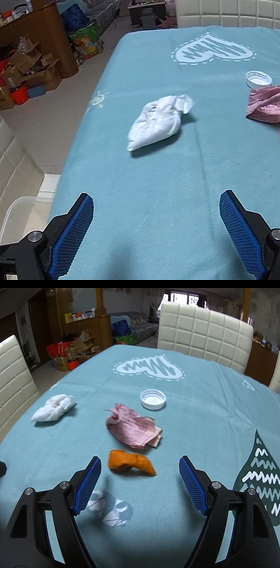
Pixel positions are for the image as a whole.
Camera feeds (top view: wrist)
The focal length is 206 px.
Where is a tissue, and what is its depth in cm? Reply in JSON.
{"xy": [159, 122], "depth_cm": 20.8}
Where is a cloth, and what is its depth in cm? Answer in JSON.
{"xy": [156, 167], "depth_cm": 19.9}
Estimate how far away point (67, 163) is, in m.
0.223
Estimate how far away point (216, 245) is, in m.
0.139
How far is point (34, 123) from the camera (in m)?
1.566
